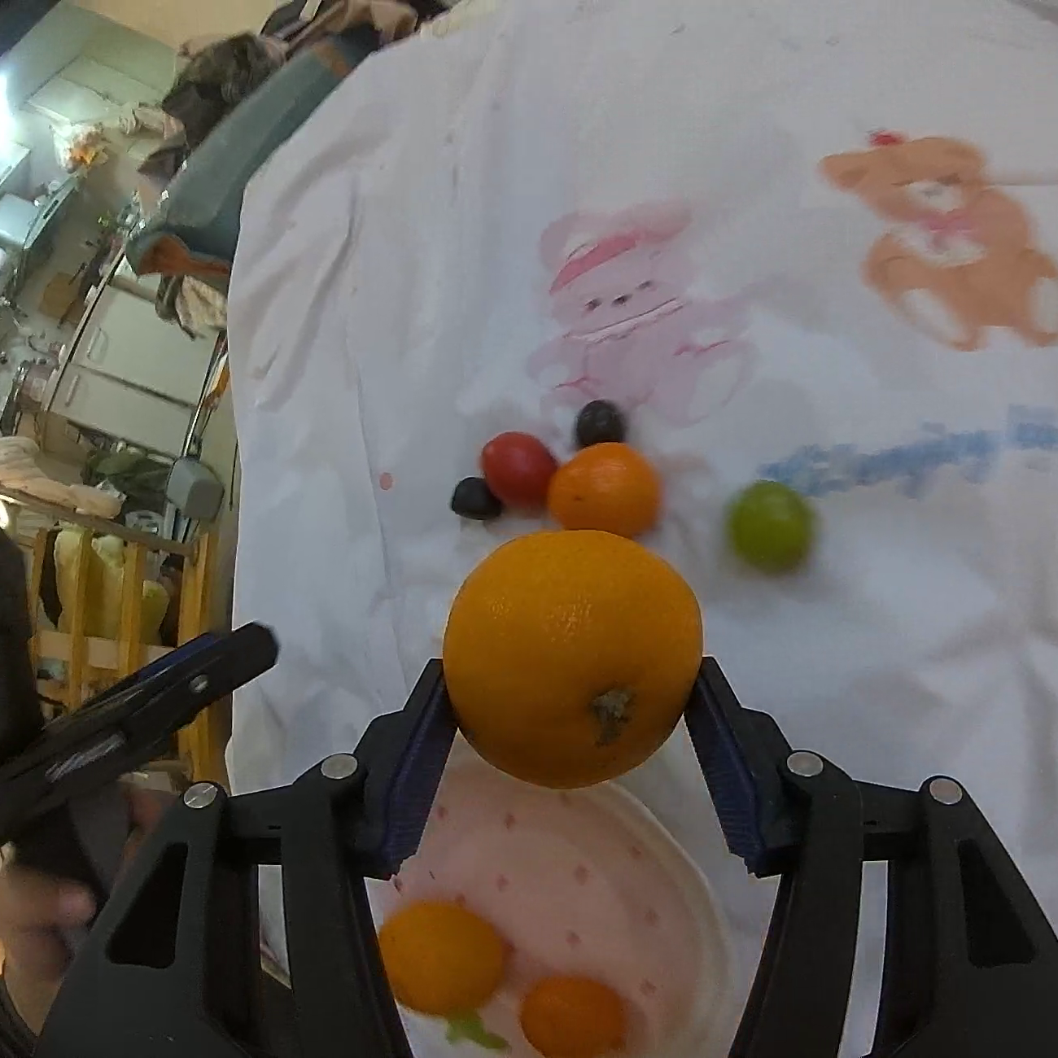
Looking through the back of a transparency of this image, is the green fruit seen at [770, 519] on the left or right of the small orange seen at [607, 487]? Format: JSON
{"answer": "left"}
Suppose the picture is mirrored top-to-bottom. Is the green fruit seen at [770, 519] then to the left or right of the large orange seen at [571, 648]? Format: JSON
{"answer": "right"}
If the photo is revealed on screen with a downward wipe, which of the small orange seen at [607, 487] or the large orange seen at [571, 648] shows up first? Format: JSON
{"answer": "the small orange"}
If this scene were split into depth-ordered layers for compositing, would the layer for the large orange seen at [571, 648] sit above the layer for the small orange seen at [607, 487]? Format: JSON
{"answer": "yes"}
